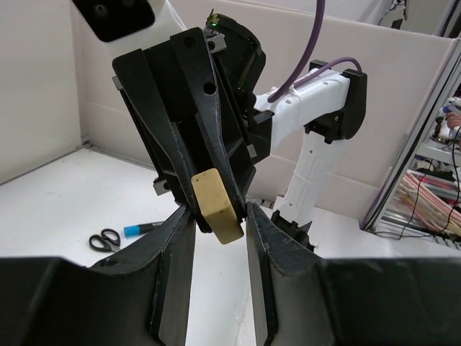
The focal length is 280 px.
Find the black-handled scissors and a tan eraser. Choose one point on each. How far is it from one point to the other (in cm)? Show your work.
Black-handled scissors: pixel (108, 241), depth ≈ 62.9 cm
Tan eraser: pixel (215, 205), depth ≈ 11.7 cm
Offset in the image plane ≈ 30.2 cm
Depth offset = 62.9 − 11.7 = 51.2 cm
Straight-line distance = √(offset in the image plane² + depth offset²) = √(30.2² + 51.2²) = 59.4 cm
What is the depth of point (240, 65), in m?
0.257
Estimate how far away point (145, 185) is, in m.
0.858
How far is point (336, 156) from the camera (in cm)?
52.1
